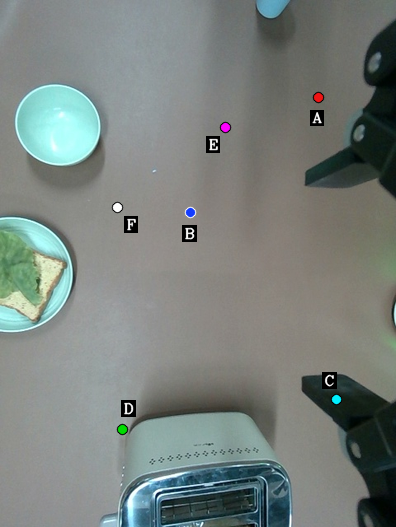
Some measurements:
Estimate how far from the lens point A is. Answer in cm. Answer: About 66.4 cm.
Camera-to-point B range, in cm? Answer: Roughly 62.1 cm from the viewpoint.
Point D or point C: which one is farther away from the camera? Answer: Point D is farther.
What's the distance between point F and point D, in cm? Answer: Around 41.9 cm.
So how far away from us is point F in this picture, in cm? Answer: It's 59.8 cm away.
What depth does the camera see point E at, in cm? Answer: That's 63.1 cm.
